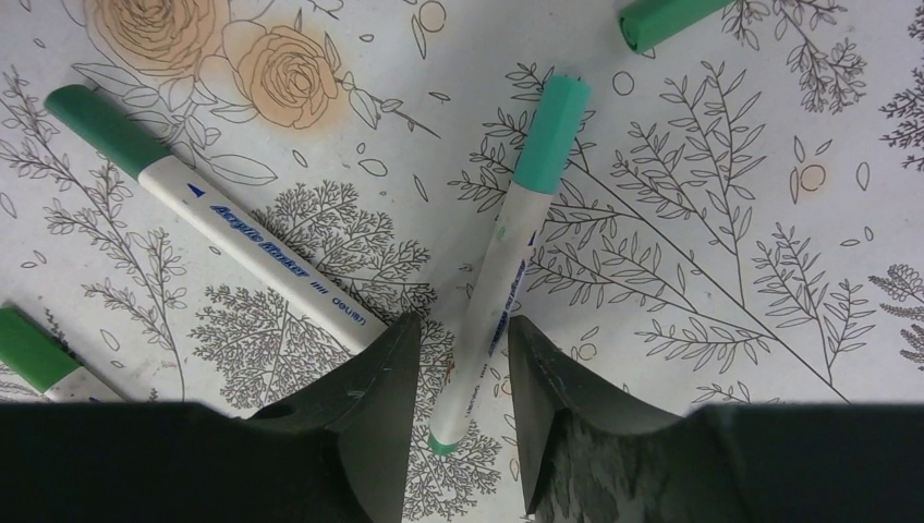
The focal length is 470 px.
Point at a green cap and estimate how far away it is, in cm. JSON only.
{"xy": [94, 119], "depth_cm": 13.1}
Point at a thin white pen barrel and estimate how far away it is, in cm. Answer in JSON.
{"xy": [201, 204], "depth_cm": 13.5}
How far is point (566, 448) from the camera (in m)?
0.064
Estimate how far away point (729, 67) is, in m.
0.127
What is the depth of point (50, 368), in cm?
15.6
